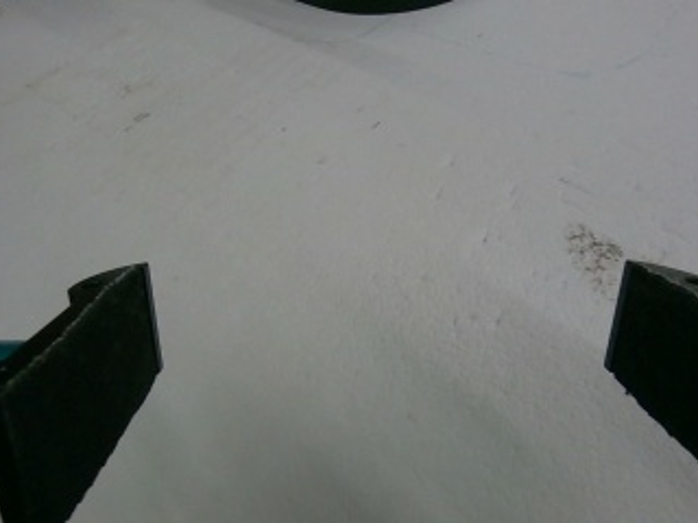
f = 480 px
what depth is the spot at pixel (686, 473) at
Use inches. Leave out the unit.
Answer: 4.9
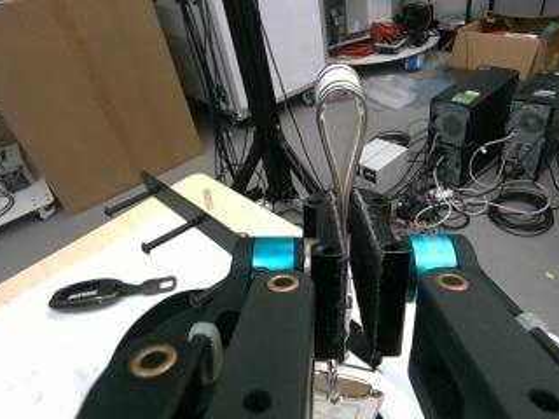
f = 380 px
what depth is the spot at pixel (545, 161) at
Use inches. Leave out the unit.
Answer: 55.3
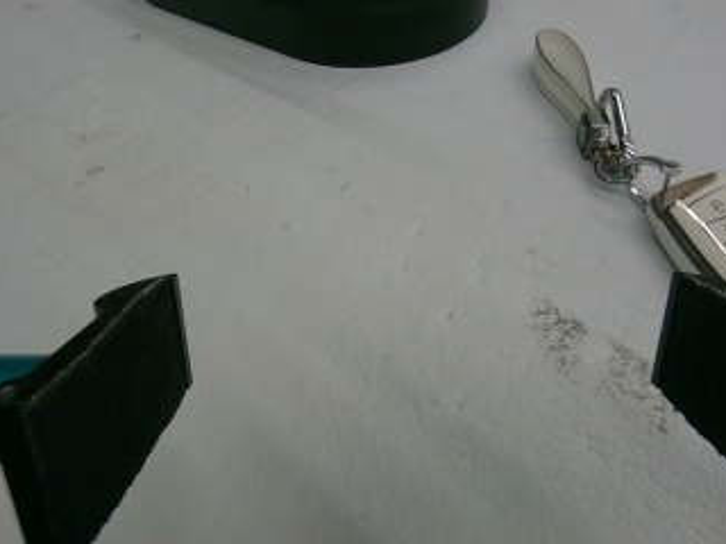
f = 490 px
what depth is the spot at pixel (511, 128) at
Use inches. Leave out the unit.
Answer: 9.4
